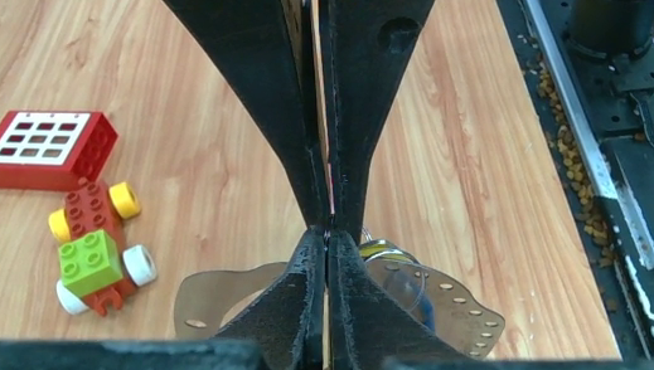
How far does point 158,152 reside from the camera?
1.530 ft

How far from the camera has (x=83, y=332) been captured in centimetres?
37.6

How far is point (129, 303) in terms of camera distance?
0.383 m

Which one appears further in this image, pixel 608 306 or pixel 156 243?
pixel 156 243

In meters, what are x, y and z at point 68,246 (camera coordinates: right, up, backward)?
(-0.170, -0.040, -0.361)

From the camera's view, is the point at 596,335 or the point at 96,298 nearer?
the point at 596,335

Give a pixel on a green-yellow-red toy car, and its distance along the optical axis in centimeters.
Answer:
(93, 244), 35.8 centimeters

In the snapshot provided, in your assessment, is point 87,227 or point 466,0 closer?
point 87,227

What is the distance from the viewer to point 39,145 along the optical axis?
1.464 feet

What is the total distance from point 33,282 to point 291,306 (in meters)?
0.384

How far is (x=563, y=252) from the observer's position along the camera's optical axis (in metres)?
0.353

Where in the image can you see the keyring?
(392, 253)

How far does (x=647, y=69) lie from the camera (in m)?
0.419

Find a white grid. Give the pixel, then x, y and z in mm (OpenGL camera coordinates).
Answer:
(44,146), at (-230, 31, -445)

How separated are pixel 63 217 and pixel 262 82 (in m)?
0.353

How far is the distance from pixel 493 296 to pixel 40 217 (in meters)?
0.356

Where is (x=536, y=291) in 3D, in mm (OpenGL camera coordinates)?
(132, -67, -341)

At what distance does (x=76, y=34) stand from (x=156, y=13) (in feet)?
0.299

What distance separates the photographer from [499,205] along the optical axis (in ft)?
1.252

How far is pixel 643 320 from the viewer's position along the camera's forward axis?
32.5 centimetres
